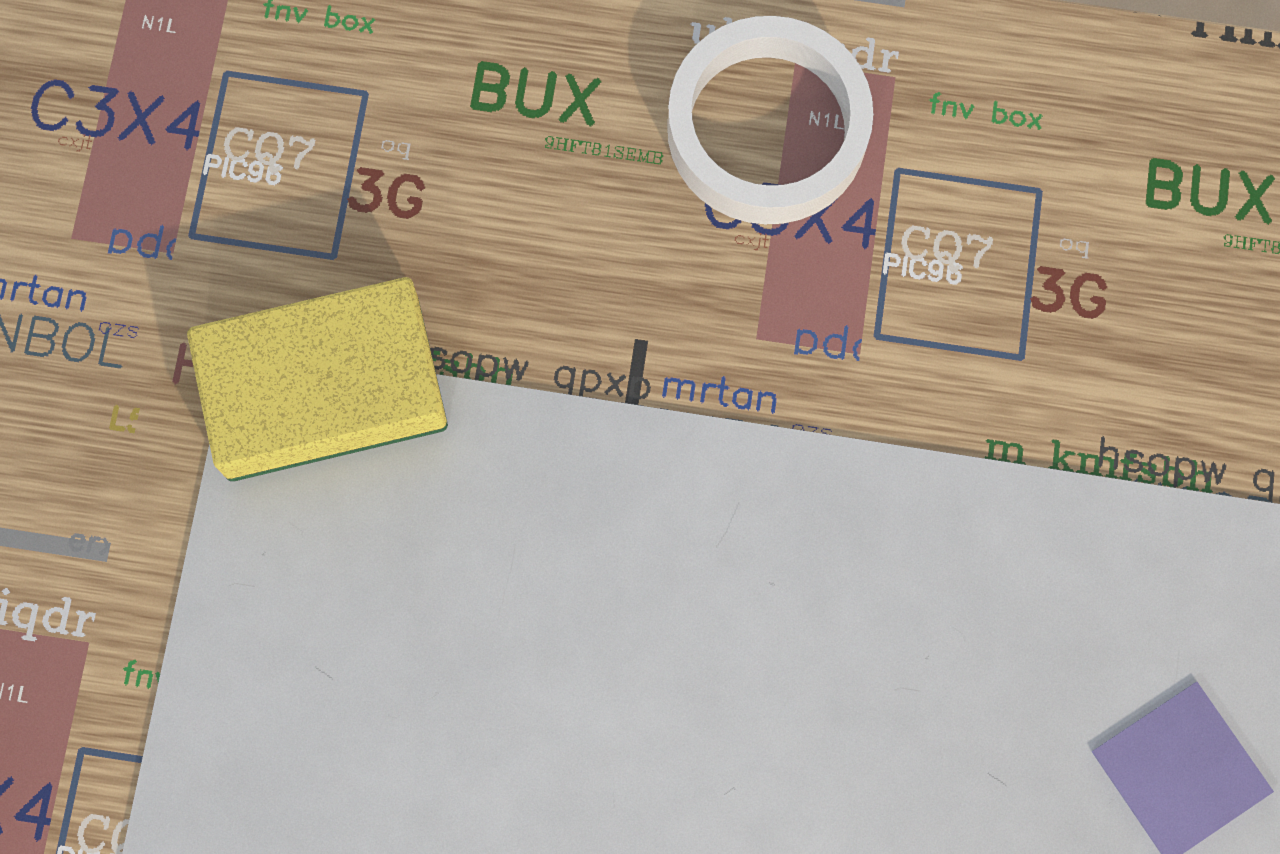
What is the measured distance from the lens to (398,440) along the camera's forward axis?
2.971 feet

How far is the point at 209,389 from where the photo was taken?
883 millimetres

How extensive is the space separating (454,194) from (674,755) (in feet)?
0.946

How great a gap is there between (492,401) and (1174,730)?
1.139 ft

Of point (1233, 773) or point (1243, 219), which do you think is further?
point (1243, 219)

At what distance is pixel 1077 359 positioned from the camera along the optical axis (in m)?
0.926

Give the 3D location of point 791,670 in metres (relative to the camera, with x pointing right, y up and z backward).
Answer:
(0.069, -0.111, -0.887)

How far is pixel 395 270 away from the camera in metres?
0.932

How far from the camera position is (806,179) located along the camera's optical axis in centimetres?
92.0

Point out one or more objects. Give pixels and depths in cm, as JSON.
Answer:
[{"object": "tile", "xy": [1182, 771], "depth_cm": 87.6}]

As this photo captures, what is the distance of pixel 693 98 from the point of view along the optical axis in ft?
3.080

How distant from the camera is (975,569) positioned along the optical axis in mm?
899

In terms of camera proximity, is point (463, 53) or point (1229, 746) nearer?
point (1229, 746)

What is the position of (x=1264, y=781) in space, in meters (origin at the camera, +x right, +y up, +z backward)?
(0.281, -0.160, -0.875)

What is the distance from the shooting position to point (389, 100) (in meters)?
0.952

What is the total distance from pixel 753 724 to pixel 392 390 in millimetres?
223

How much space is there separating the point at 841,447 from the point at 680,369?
0.085 metres

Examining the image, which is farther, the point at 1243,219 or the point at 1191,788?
the point at 1243,219
